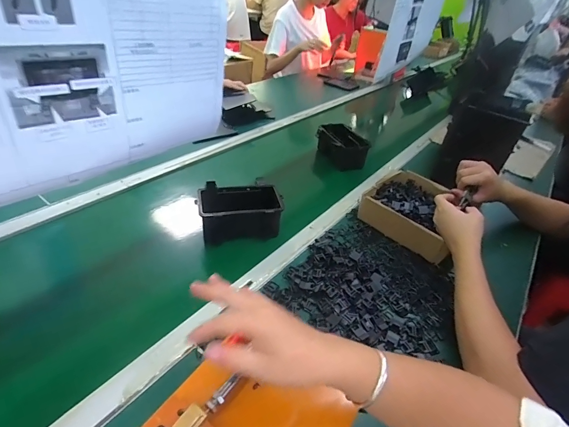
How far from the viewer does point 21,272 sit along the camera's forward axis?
4.403 feet

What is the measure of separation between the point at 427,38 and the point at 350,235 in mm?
479

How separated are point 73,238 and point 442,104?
204.1 centimetres

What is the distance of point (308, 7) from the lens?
1.699 meters

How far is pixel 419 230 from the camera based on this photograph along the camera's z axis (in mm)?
680

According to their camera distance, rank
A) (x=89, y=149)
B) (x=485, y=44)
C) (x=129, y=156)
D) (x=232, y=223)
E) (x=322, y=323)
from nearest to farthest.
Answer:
1. (x=89, y=149)
2. (x=129, y=156)
3. (x=322, y=323)
4. (x=232, y=223)
5. (x=485, y=44)

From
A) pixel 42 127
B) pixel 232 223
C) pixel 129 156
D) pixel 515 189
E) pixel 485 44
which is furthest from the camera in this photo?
pixel 485 44

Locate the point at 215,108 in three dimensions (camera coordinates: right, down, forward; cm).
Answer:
(-7.8, -12.0, 37.3)

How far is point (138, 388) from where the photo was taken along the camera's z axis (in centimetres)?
44.4

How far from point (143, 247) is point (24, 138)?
1.659 meters

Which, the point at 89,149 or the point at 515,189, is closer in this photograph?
the point at 89,149

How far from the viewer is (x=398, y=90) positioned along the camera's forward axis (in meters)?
1.848

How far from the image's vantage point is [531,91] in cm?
152.3

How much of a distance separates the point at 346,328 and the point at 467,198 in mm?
413

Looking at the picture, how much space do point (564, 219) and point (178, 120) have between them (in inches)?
33.09

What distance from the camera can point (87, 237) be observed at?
1.646 metres

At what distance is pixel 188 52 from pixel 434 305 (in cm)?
56.9

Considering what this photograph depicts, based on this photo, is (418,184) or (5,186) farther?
(418,184)

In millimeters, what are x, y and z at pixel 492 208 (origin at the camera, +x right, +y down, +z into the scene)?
(558, -15, 881)

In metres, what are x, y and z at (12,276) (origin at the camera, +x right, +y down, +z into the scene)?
(-1.088, 0.253, 1.311)

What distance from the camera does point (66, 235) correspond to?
158.6cm

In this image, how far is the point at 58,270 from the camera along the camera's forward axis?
1577 mm

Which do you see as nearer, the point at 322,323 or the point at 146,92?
the point at 146,92
